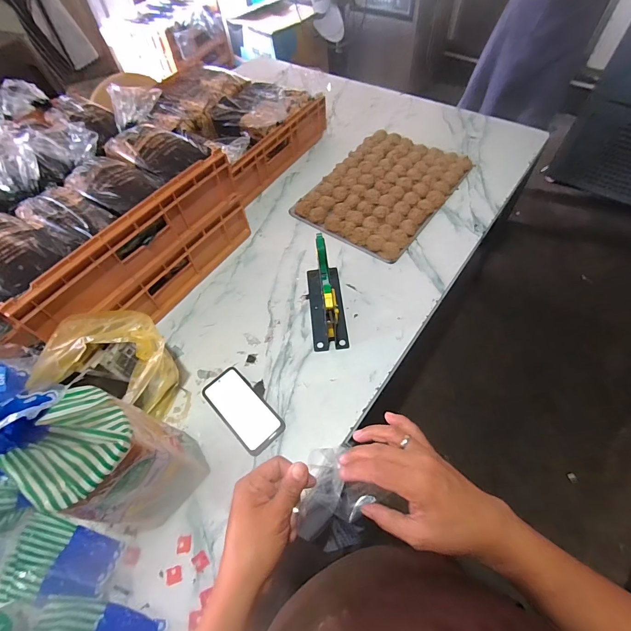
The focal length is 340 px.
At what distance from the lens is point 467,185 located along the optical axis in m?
0.948

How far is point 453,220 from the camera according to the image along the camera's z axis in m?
0.891

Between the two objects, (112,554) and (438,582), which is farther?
(112,554)

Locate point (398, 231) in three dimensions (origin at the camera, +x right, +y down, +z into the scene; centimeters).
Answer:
(20.9, -21.2, 87.0)

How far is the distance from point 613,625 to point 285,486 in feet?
0.907

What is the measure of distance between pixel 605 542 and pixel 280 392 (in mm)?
1331

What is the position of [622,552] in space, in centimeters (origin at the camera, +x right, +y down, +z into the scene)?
(99.6, 76.9, 111.8)

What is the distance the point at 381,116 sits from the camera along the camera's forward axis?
1208 mm

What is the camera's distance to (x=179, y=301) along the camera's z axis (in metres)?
0.815

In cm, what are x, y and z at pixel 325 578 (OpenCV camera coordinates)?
(1.1, 26.8, 35.1)

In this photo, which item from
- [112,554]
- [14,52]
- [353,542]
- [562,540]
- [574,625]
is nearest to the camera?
[574,625]

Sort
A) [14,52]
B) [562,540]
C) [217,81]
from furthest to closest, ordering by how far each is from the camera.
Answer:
1. [14,52]
2. [562,540]
3. [217,81]

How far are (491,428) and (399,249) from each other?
1061mm

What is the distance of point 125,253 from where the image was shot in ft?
2.133

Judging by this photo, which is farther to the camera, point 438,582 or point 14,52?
point 14,52

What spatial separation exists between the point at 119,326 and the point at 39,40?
235.9 centimetres

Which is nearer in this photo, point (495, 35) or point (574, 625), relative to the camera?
point (574, 625)

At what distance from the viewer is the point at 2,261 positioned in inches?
21.75

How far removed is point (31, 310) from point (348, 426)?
0.558 metres

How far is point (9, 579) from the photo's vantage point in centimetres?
53.0

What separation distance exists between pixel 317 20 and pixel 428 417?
6.837 feet

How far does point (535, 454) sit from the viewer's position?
1406 mm

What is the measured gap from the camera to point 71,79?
6.747 ft
